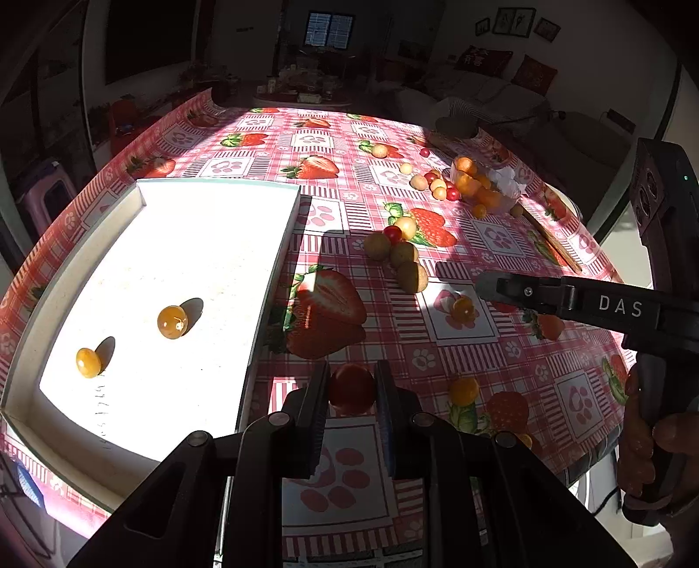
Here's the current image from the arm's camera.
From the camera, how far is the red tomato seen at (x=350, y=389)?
10.9cm
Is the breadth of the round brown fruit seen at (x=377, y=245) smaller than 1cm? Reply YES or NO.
NO
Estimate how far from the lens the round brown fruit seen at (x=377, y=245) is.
23.3cm
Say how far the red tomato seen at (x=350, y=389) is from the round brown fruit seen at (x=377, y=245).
15.2cm
